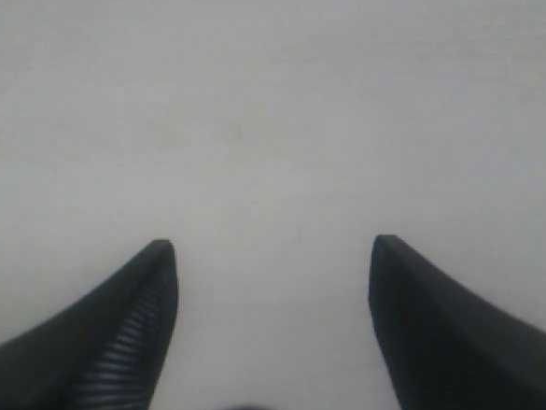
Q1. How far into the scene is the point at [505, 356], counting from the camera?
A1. 72 mm

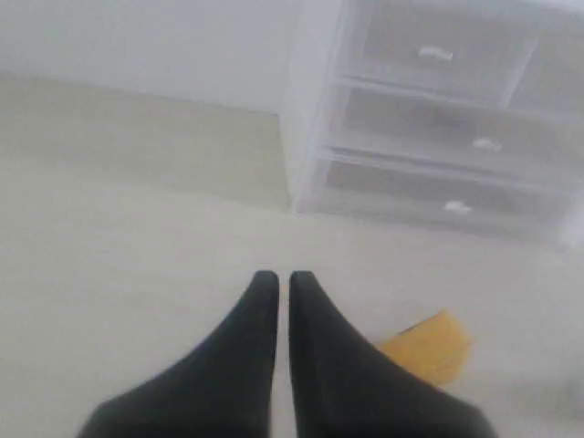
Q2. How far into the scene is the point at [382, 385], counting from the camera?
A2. 63 mm

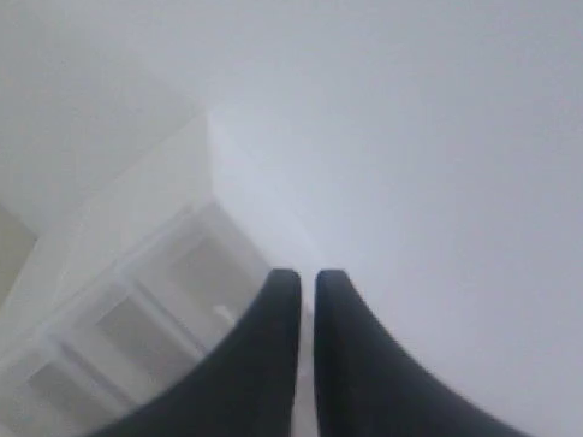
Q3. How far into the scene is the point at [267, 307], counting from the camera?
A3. 98 mm

